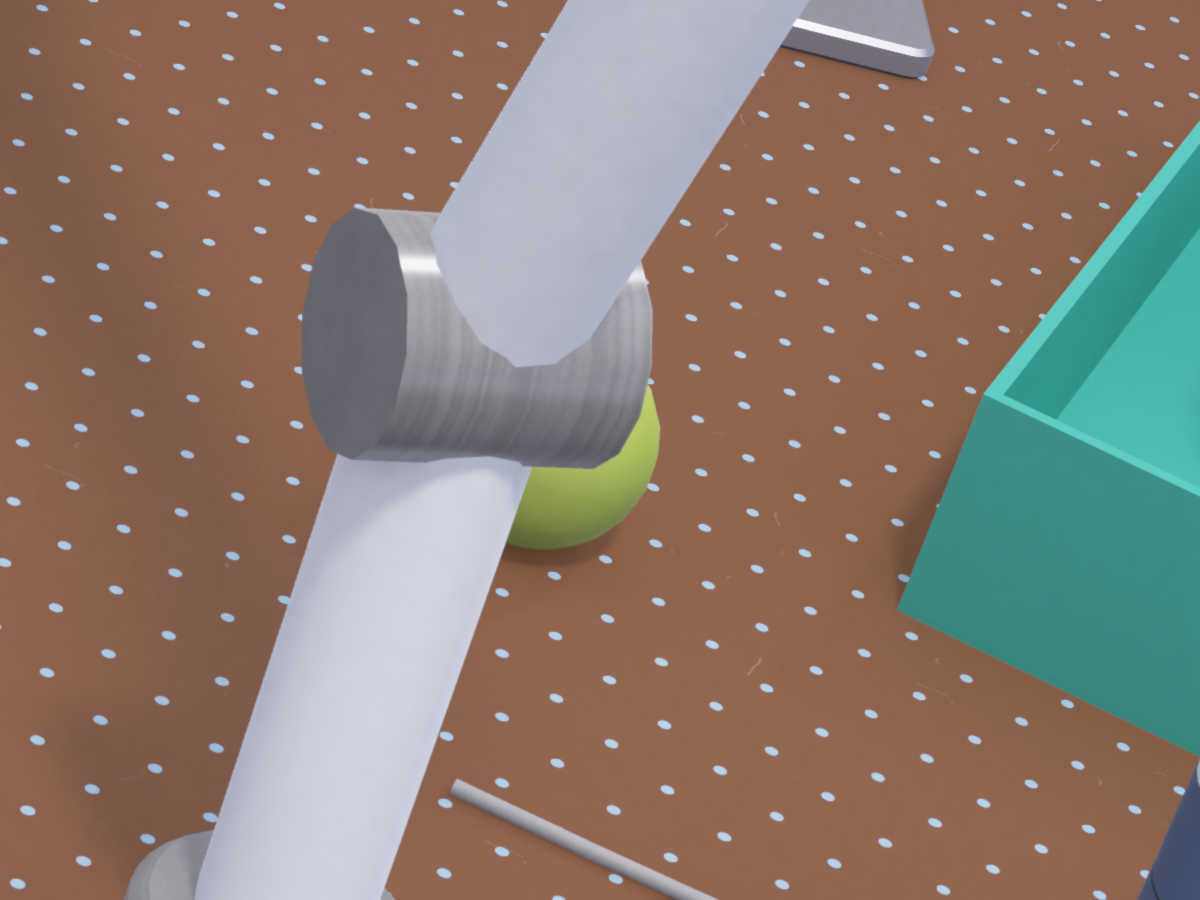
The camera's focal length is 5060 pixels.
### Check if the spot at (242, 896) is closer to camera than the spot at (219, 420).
yes

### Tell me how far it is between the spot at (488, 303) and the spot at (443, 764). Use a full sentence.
The spot at (488, 303) and the spot at (443, 764) are 0.27 m apart.

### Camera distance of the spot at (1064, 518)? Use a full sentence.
Measured from the camera, the spot at (1064, 518) is 1.42 m away.

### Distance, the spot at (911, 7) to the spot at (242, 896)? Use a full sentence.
The straight-line distance between the spot at (911, 7) and the spot at (242, 896) is 0.69 m.

